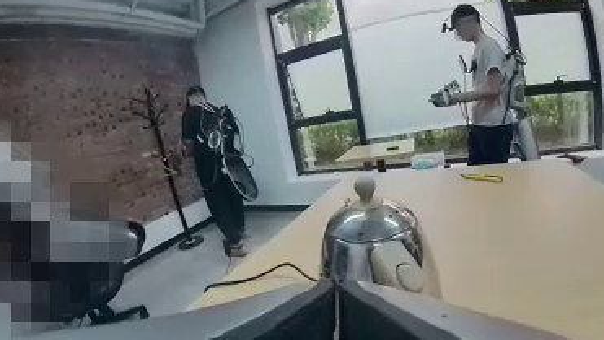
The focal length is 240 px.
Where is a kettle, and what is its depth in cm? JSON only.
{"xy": [373, 241], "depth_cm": 21.7}
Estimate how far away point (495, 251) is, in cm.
43.2
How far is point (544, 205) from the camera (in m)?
0.542
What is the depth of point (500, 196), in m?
0.668
